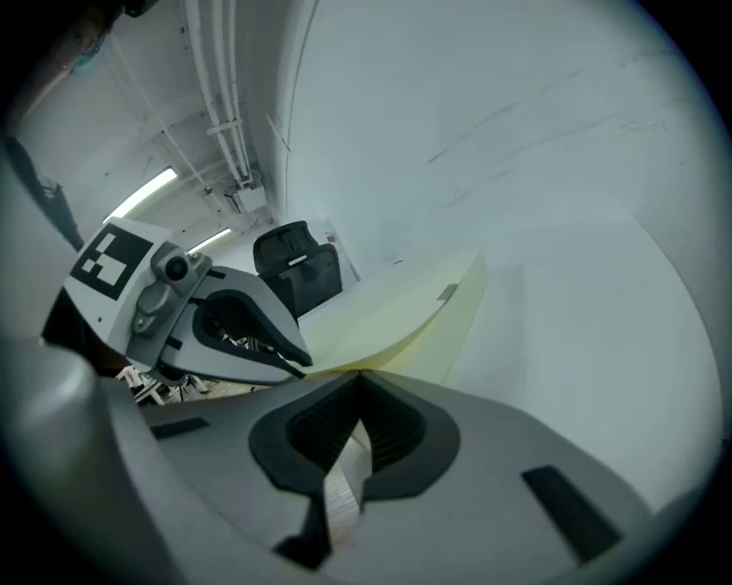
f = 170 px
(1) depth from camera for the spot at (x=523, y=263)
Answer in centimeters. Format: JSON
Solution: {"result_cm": 25.9}
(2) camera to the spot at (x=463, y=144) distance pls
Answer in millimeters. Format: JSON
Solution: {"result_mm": 375}
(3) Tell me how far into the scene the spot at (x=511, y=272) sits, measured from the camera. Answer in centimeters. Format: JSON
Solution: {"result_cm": 26.1}
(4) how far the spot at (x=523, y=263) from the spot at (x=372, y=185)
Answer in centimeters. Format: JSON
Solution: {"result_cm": 78.2}
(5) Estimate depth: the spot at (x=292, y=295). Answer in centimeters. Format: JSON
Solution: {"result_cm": 81.8}
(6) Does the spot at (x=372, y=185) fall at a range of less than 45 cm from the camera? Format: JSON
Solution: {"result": false}
